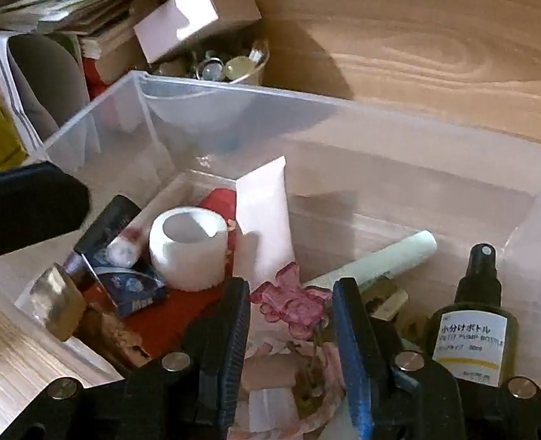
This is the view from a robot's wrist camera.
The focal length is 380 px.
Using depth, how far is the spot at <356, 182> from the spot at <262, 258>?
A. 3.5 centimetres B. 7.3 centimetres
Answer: B.
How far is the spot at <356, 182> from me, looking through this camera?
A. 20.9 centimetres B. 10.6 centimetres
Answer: A.
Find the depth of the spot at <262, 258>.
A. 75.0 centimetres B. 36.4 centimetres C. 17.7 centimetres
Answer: C.
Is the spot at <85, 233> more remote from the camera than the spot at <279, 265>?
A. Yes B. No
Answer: A.
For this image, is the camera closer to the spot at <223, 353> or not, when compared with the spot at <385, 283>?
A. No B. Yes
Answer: B.
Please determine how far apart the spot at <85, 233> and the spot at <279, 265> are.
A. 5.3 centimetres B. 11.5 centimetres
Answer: B.
